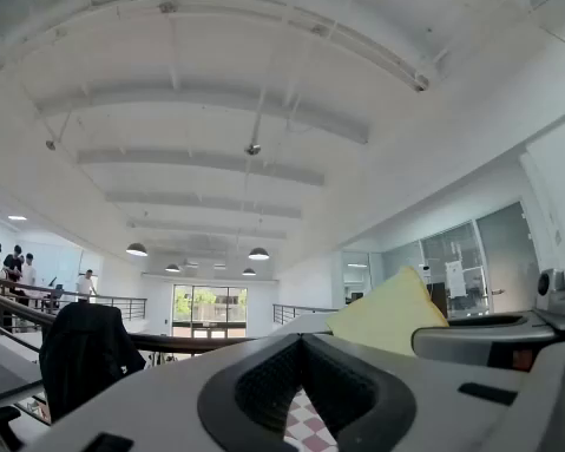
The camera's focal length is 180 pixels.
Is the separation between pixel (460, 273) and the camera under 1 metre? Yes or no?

No.

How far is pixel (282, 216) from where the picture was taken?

4.49 metres.

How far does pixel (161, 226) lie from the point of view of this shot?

4.62 metres.

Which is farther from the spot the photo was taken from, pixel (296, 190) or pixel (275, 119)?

Pixel (296, 190).

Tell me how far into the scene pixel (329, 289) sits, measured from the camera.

3.21 metres.

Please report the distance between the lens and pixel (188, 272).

5.95 metres.

